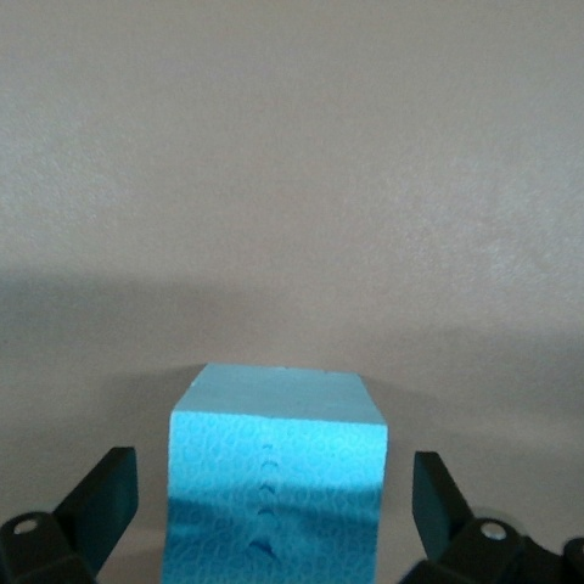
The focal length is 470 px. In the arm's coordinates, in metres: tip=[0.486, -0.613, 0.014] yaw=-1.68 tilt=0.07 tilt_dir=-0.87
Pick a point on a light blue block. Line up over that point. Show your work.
Light blue block: pixel (279, 447)
Where the gripper would land: (275, 475)
Gap right in the picture ≈ 0.002 m
Gap up in the picture ≈ 0.025 m
Picture right, in the arm's axes = (cos(yaw), sin(yaw)) = (cos(-1.68), sin(-1.68)) = (-0.109, -0.994)
Picture up, in the arm's axes = (-sin(yaw), cos(yaw)) = (0.994, -0.109)
Move = gap right · picture right + gap up · picture up = 0.002 · (-0.109, -0.994) + 0.025 · (0.994, -0.109) = (0.025, -0.005) m
Goal = tip + move = (0.486, -0.613) + (0.025, -0.005) = (0.511, -0.618) m
Length of the move = √(0.025² + (-0.005)²) = 0.025 m
Lined up before moving (within 0.02 m)? 0.025 ≥ 0.02, so no
